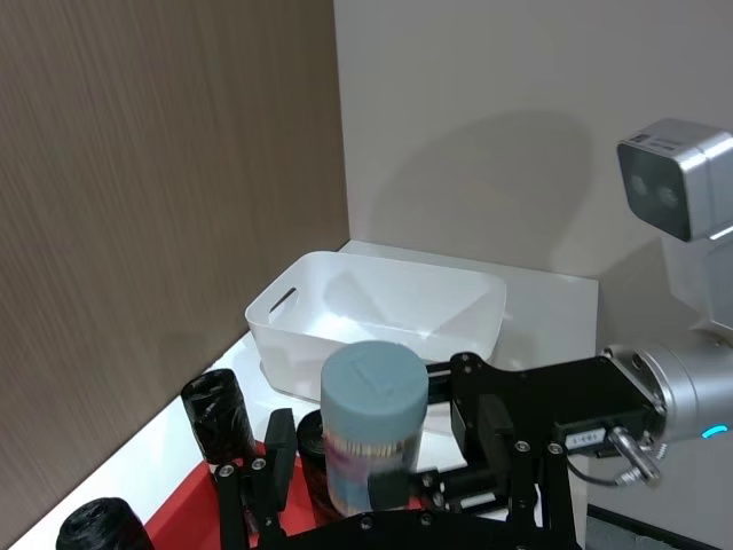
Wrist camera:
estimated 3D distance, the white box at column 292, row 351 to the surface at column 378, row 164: 46 cm
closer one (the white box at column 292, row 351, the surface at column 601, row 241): The white box at column 292, row 351
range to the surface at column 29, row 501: 43 cm
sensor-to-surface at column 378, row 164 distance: 86 cm
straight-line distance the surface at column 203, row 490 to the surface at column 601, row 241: 68 cm
